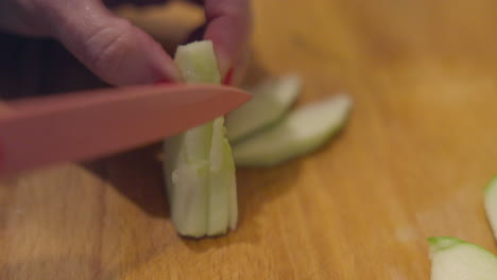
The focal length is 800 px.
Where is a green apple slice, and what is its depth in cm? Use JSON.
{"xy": [200, 160], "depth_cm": 24.5}
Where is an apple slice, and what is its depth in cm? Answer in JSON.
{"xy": [294, 134], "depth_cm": 28.5}
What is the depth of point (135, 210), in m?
0.259
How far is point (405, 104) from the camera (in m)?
0.308
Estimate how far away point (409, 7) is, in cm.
36.1
